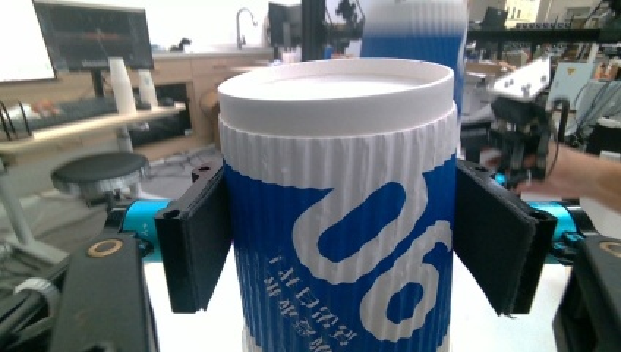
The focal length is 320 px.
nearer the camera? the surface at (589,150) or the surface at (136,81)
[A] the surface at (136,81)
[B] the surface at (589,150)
[A]
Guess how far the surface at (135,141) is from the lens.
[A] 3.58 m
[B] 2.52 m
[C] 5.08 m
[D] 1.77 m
[B]
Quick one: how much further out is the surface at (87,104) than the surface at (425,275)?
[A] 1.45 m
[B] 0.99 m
[A]
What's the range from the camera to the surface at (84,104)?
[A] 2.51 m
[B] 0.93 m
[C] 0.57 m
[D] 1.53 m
[D]
